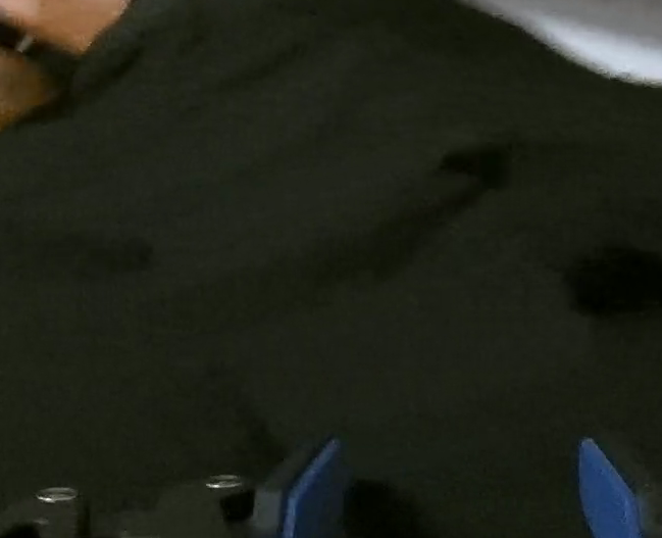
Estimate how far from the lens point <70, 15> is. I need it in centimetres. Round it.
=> 61 centimetres
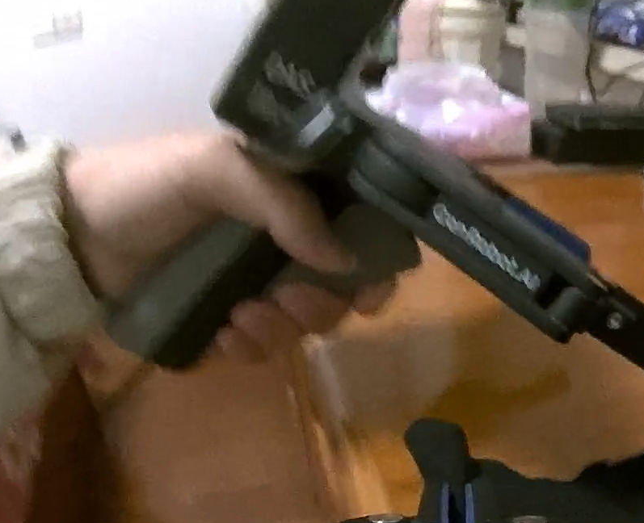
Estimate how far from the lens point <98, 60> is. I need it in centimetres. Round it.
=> 149 centimetres
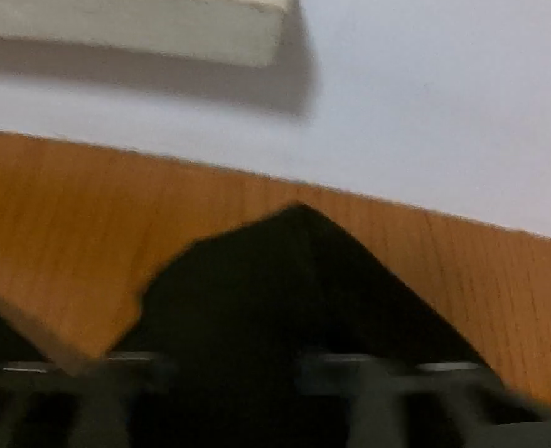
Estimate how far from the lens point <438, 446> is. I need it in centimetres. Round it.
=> 7 centimetres
